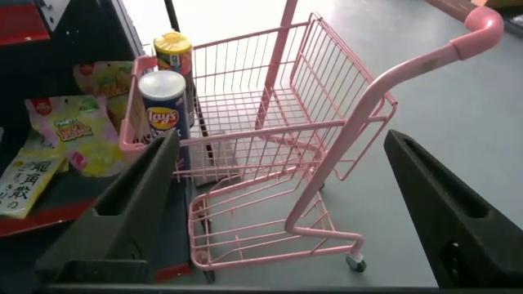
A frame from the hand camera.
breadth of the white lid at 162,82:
7 centimetres
